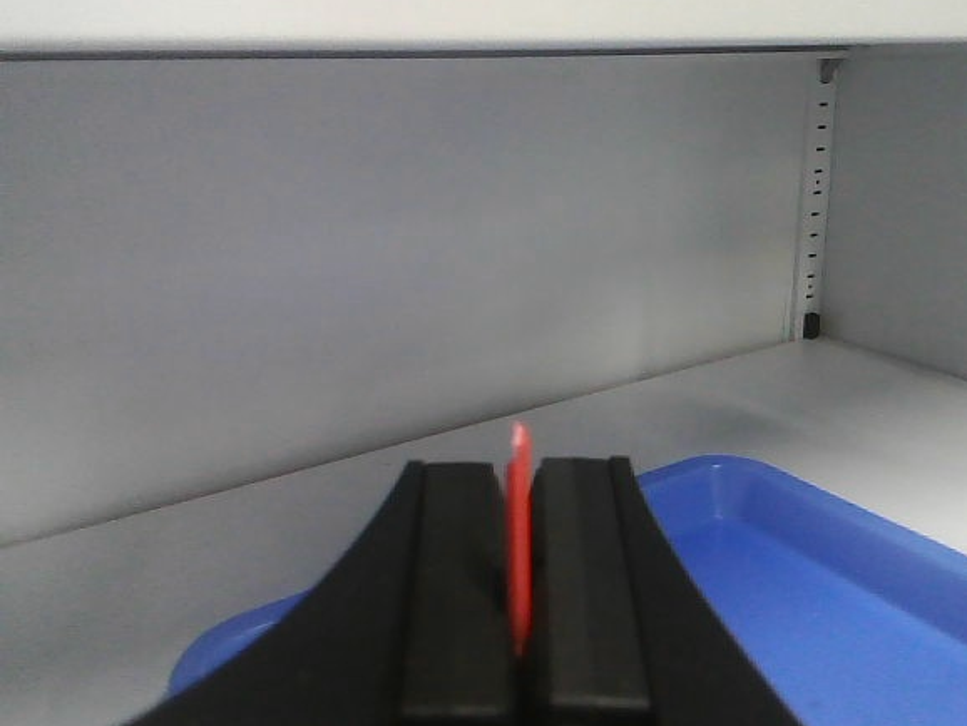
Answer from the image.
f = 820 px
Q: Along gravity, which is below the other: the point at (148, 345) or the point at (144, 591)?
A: the point at (144, 591)
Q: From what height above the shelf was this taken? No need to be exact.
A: 26 cm
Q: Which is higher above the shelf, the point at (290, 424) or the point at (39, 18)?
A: the point at (39, 18)
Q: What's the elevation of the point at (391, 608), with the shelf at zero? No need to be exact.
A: 21 cm
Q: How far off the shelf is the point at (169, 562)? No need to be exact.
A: 0 cm
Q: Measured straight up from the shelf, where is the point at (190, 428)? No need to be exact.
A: 4 cm
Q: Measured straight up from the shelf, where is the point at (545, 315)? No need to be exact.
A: 7 cm
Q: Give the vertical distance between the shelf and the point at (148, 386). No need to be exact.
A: 8 cm
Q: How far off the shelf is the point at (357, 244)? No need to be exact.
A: 15 cm
